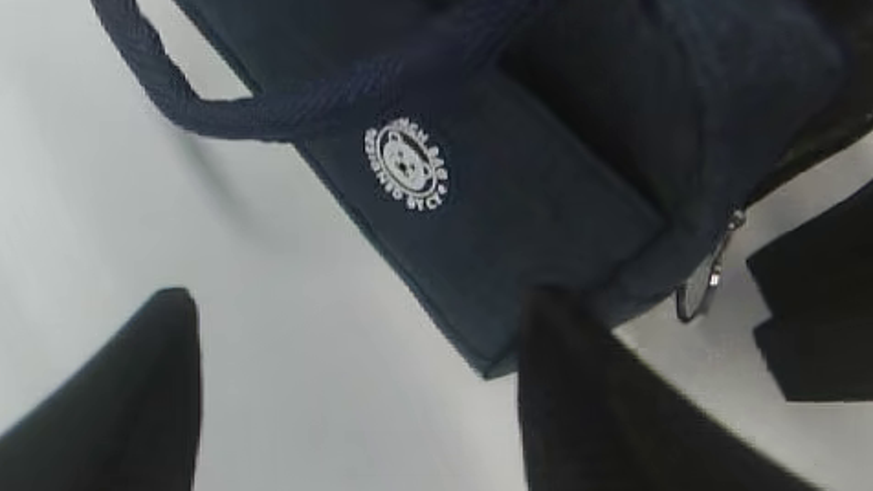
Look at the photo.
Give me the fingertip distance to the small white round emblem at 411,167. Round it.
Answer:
I estimate 6in.
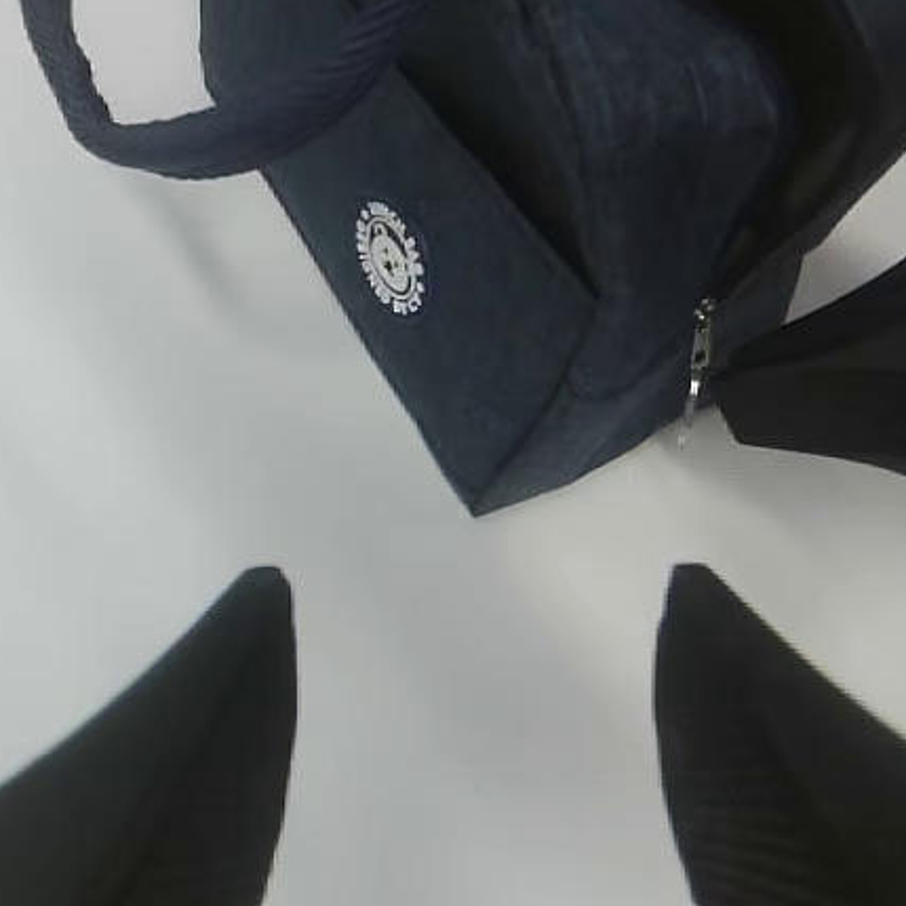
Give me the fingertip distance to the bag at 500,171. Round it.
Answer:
I estimate 5in.
